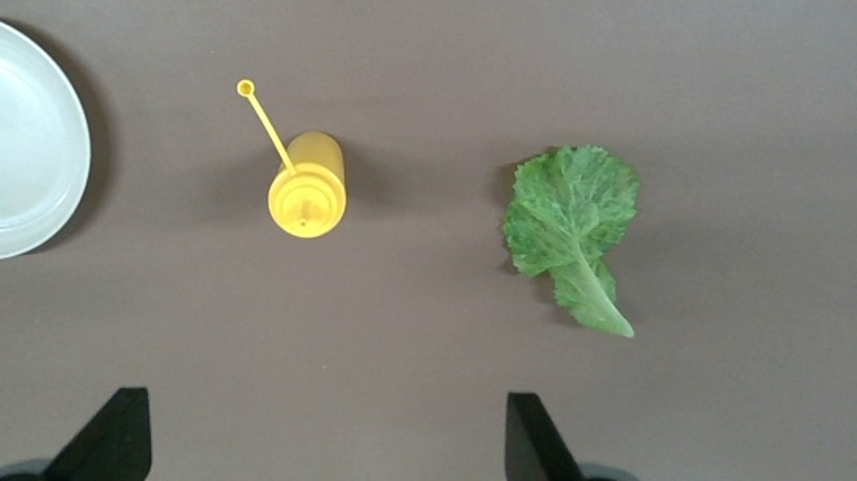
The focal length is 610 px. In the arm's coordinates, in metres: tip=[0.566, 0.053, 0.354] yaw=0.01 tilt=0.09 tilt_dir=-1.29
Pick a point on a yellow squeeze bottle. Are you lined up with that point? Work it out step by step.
Yellow squeeze bottle: pixel (308, 186)
Spot straight below the gripper: (344, 214)
Error right in the picture ~ -0.021 m
Error up in the picture ~ 0.018 m
Picture right, in the arm's axes = (cos(yaw), sin(yaw)) = (cos(0.01), sin(0.01)) = (1.000, 0.010)
Picture up, in the arm's axes = (-sin(yaw), cos(yaw)) = (-0.010, 1.000)
Move = error right * picture right + error up * picture up = -0.021 * (1.000, 0.010) + 0.018 * (-0.010, 1.000) = (-0.021, 0.018) m
Target = tip + move = (0.566, 0.053) + (-0.021, 0.018) = (0.545, 0.071) m
Length of the move = sqrt((-0.021)**2 + 0.018**2) = 0.028 m
Lined up (within 0.02 m)? 0.028 >= 0.02, so no
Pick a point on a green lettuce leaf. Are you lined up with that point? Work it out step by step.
Green lettuce leaf: pixel (570, 212)
Spot straight below the gripper: (344, 214)
Error right in the picture ~ 0.185 m
Error up in the picture ~ -0.035 m
Picture right, in the arm's axes = (cos(yaw), sin(yaw)) = (cos(0.01), sin(0.01)) = (1.000, 0.010)
Picture up, in the arm's axes = (-sin(yaw), cos(yaw)) = (-0.010, 1.000)
Move = error right * picture right + error up * picture up = 0.185 * (1.000, 0.010) + (-0.035) * (-0.010, 1.000) = (0.185, -0.033) m
Target = tip + move = (0.566, 0.053) + (0.185, -0.033) = (0.751, 0.020) m
Length of the move = sqrt(0.185**2 + (-0.033)**2) = 0.188 m
Lined up (within 0.02 m)? 0.188 >= 0.02, so no
